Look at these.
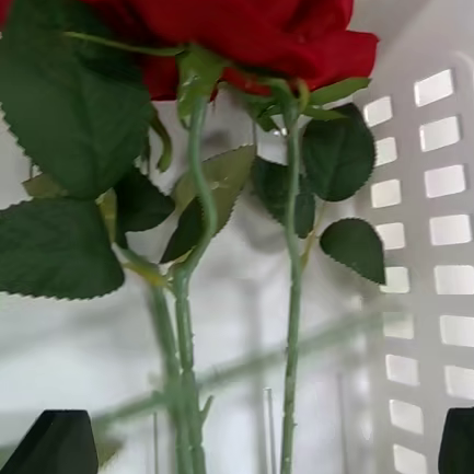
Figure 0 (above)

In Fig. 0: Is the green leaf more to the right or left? Right.
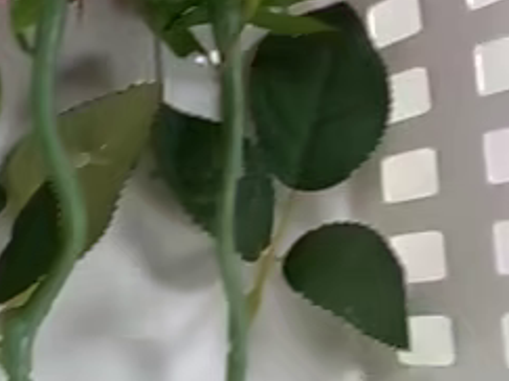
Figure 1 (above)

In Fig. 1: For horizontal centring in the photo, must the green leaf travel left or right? Left.
